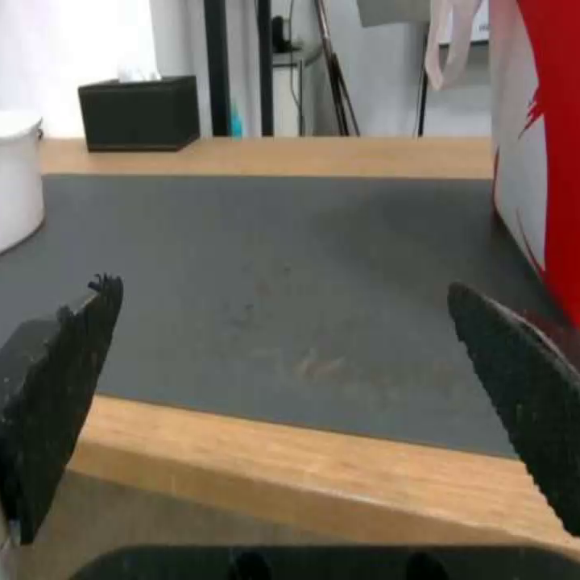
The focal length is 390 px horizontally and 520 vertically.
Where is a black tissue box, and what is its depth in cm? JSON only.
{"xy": [150, 115], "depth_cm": 74.2}
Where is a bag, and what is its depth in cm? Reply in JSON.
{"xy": [564, 57], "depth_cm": 21.5}
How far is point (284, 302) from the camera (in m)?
0.32
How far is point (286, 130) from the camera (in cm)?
188.8
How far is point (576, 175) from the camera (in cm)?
21.9
